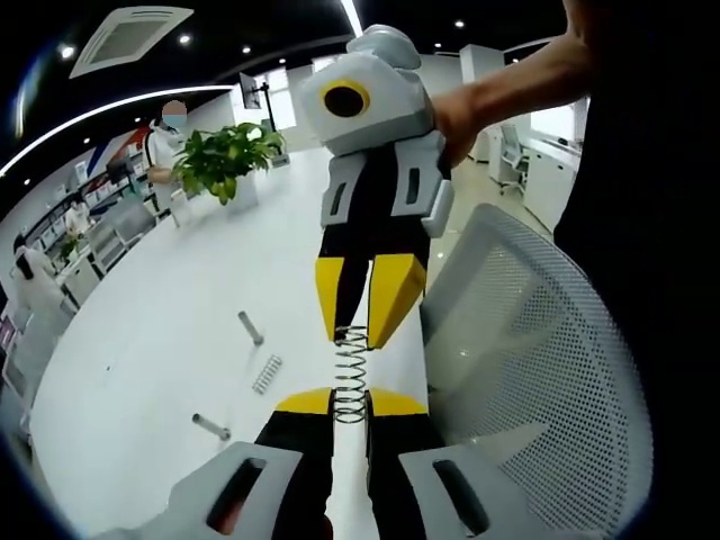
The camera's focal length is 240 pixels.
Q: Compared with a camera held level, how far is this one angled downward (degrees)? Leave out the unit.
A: 38
